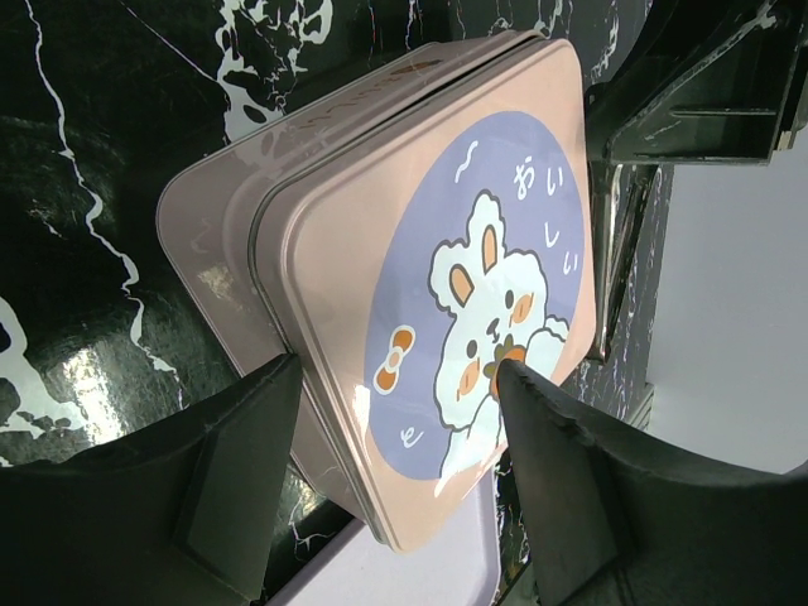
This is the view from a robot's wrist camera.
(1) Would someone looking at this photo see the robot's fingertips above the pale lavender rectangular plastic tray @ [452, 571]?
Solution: yes
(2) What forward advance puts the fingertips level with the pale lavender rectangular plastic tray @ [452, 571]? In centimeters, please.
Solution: 1.0 cm
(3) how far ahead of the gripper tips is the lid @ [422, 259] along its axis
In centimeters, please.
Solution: 4.0 cm
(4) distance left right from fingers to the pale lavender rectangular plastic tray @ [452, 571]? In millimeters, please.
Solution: 39 mm right
